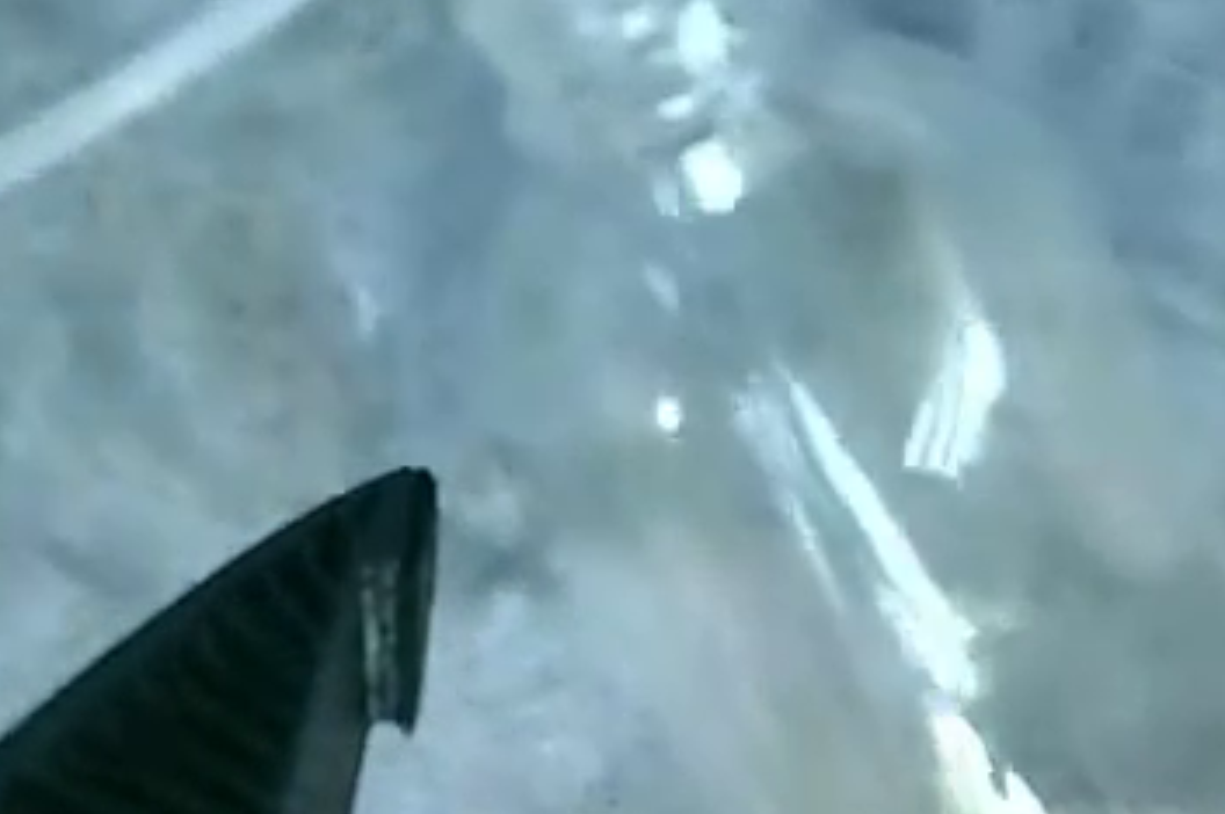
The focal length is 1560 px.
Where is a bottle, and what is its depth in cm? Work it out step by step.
Pixel: (847, 467)
Endpoints: (560, 587), (1134, 319)
Apparent span = sqrt((1134 - 560)**2 + (587 - 319)**2) = 633 px
True span ~ 5.3 cm
Depth = focal length * true span / apparent span = 1560 * 5.3 / 633 = 13.1 cm
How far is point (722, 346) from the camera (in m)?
0.126
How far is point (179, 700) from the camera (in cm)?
9.8
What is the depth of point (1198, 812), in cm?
15.6
